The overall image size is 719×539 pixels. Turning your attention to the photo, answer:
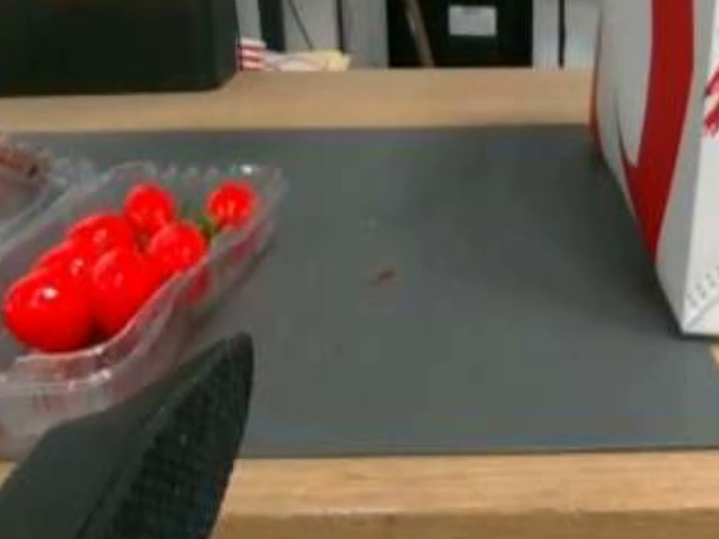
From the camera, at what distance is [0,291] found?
1.142ft

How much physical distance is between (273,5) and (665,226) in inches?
51.88

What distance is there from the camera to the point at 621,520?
21.2cm

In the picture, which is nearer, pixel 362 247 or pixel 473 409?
pixel 473 409

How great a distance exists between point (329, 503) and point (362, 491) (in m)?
0.011

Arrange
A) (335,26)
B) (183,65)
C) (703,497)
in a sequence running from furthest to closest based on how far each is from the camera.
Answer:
1. (335,26)
2. (183,65)
3. (703,497)

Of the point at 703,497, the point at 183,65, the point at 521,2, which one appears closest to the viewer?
the point at 703,497

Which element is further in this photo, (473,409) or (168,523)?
(473,409)

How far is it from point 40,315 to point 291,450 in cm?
12.3

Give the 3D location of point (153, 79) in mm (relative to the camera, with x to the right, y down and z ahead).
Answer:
(-203, -143, 807)

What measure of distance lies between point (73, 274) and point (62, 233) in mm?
62

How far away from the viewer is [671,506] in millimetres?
209

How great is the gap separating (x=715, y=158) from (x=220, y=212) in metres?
0.251

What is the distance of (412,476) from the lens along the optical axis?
0.790ft

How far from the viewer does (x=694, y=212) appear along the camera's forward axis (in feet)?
0.895

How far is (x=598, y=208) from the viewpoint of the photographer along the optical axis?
432mm

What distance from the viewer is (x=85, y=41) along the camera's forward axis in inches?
31.52

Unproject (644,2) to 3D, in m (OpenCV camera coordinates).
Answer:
(0.132, -0.094, 0.331)

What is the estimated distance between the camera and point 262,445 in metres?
0.265

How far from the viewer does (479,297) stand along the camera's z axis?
13.62 inches

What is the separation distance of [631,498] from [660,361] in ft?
0.251

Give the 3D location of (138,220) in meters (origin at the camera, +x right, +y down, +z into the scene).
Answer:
(-0.109, -0.018, 0.402)
